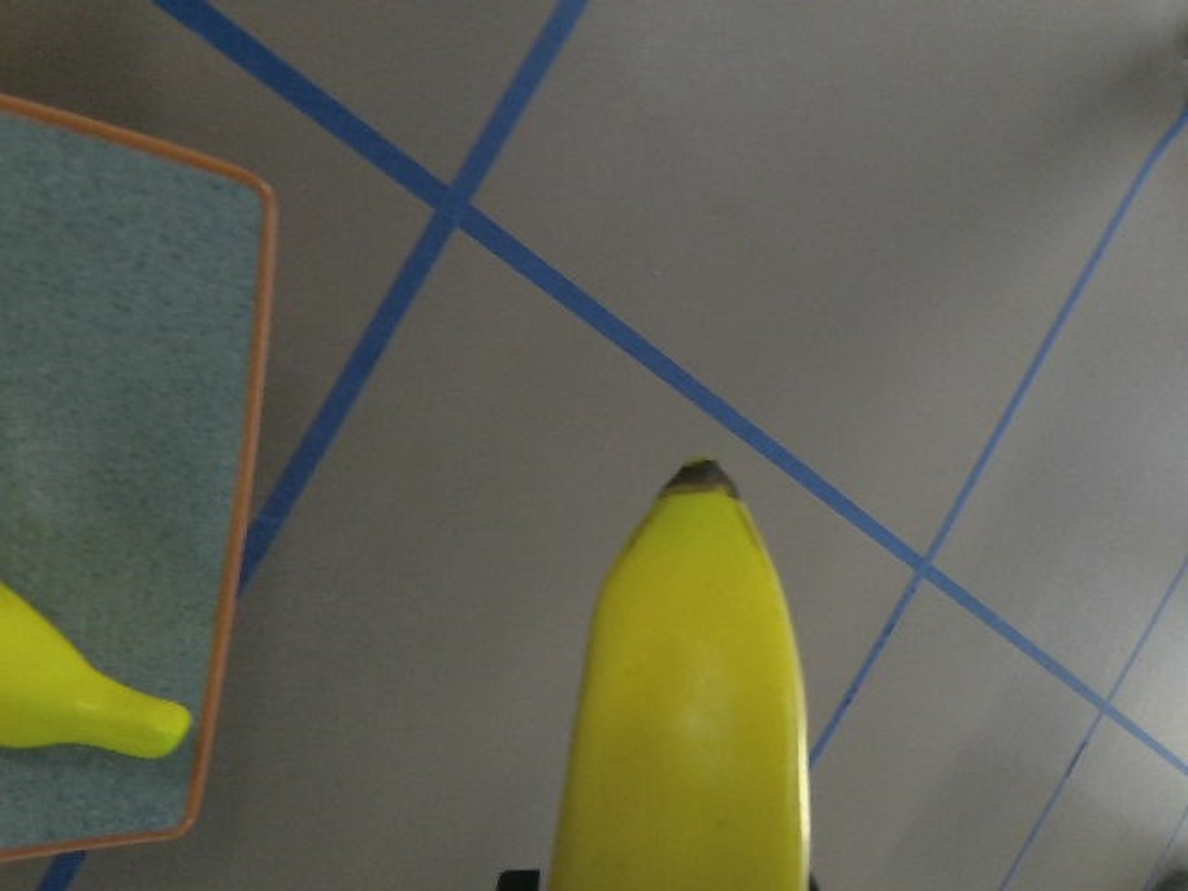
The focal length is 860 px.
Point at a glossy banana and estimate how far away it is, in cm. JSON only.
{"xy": [687, 780], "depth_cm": 12.6}
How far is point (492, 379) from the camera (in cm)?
35.8
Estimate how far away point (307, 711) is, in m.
0.359
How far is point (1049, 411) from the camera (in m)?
0.602
